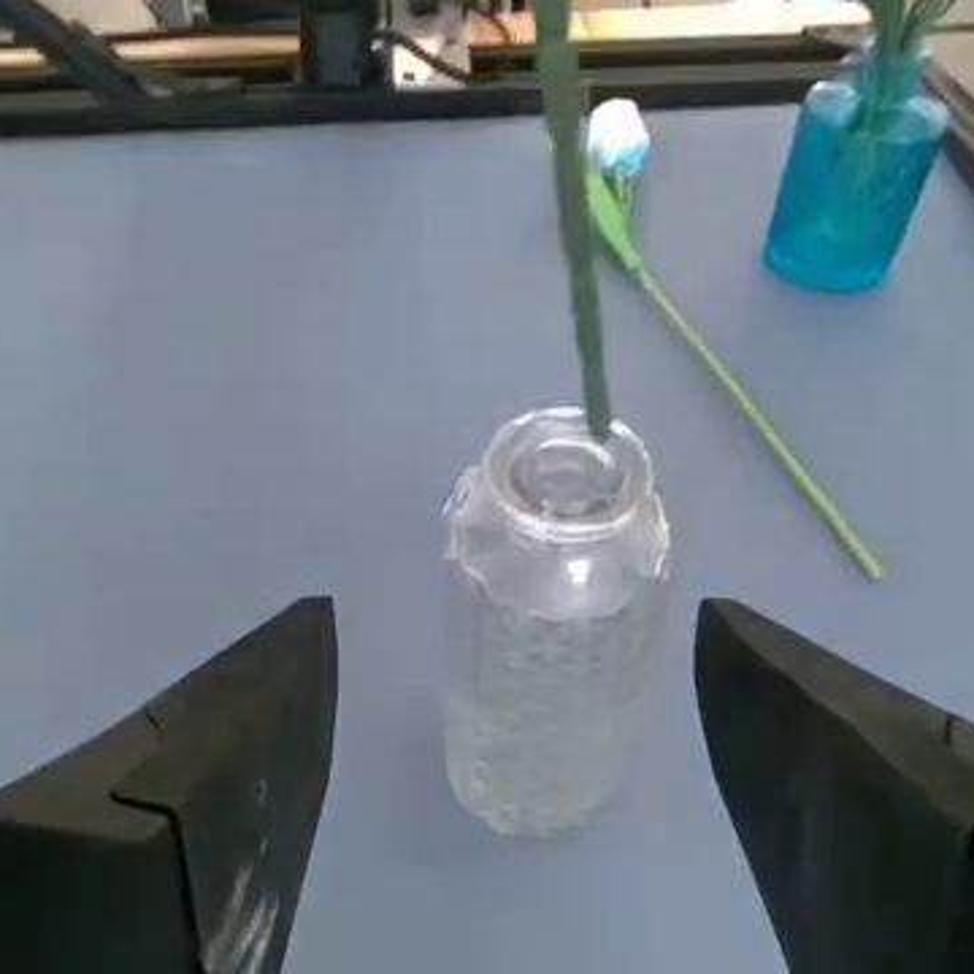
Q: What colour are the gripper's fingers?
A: Black
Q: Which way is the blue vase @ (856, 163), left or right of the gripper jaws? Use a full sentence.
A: For alignment with the blue vase @ (856, 163), the direction of travel is right.
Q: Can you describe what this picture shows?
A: A clear glass vase stands between two dark gripper fingers on a grey-blue surface, with a green stem at its mouth, a flower lying behind it and a blue vase holding green stems further back.
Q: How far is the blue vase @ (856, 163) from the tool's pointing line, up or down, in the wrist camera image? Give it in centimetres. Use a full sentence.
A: Seen from the wrist camera, the blue vase @ (856, 163) sits off the gripper axis vertically, at 5.6 centimeters up.
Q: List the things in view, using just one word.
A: Vases
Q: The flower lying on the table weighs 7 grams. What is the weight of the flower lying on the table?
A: 7 grams
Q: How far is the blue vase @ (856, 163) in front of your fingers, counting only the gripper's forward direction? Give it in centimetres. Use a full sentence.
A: Along where the gripper points, the separation between its tips and the blue vase @ (856, 163) is 32.9 centimeters.
